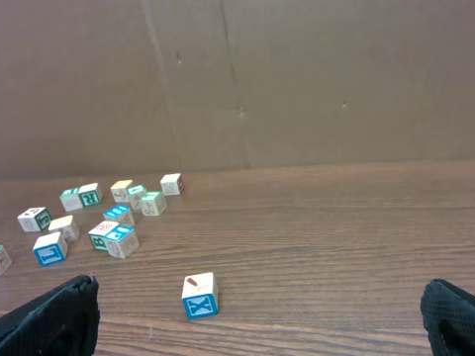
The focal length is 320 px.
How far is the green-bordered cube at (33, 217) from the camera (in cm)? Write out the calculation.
Real span ~ 3.9 cm
Edge pixels: (29, 208), (40, 230)
Span in the image = sqrt((40 - 29)**2 + (230 - 208)**2) = 25 px
Depth = focal length * real span / span in the image = 320 * 3.9 / 25 = 49.9 cm
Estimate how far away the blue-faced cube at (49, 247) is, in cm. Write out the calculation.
Real span ~ 4.0 cm
Edge pixels: (46, 236), (54, 263)
Span in the image = sqrt((54 - 46)**2 + (263 - 236)**2) = 28 px
Depth = focal length * real span / span in the image = 320 * 4.0 / 28 = 45.7 cm
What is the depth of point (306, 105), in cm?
58.4
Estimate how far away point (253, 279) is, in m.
0.365
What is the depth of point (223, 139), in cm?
64.1
